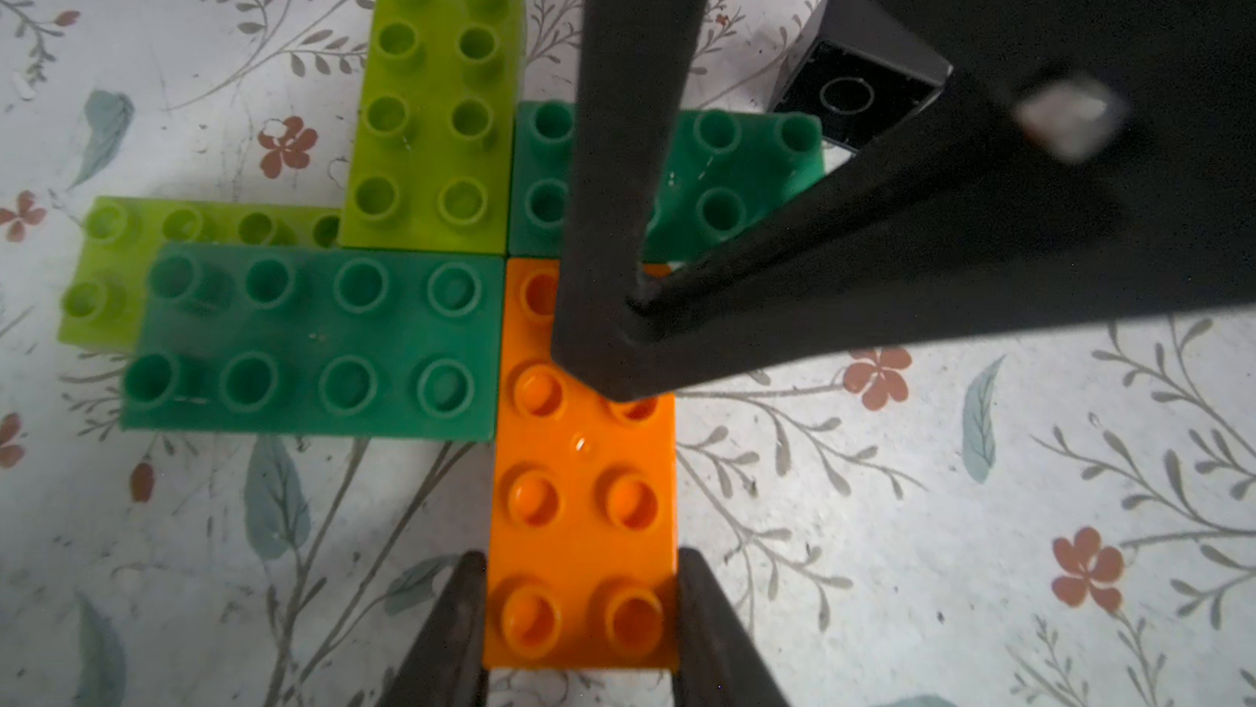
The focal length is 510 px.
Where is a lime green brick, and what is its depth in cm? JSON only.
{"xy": [428, 188], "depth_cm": 9.8}
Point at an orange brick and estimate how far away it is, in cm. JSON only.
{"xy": [585, 521], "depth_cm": 8.4}
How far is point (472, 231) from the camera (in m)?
0.094
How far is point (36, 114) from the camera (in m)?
0.135
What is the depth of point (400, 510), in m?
0.116
